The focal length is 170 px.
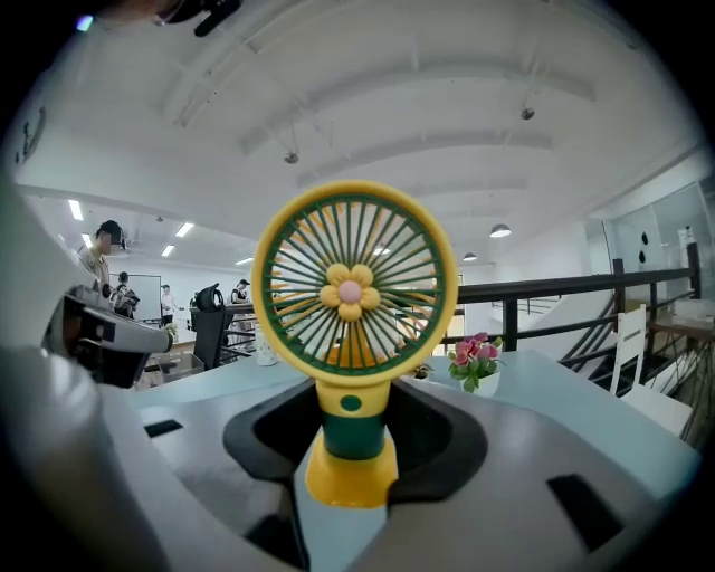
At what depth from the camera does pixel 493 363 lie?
0.862ft

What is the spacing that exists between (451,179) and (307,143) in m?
3.234

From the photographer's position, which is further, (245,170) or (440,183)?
(440,183)

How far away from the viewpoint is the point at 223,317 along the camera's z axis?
80.1 centimetres

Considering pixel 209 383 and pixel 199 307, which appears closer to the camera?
pixel 209 383

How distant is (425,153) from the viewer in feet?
8.536

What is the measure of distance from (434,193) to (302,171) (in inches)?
122.52

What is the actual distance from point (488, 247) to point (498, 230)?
2260 mm

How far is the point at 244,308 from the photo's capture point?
1152 millimetres

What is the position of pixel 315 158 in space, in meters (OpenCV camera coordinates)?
(-0.770, -2.486, 2.612)

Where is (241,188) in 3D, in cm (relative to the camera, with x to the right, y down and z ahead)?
(-203.9, -183.4, 237.3)

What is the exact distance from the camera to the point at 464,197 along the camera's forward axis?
366.3 centimetres

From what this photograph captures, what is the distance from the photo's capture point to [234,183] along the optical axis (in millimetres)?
2209

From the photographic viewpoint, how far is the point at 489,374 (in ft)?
0.880

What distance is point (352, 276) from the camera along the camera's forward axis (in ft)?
0.271

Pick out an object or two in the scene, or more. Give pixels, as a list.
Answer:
- fan [353,294]

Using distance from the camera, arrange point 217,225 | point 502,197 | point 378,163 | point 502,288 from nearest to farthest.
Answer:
point 502,288, point 217,225, point 378,163, point 502,197

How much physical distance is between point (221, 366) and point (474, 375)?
84.4 cm
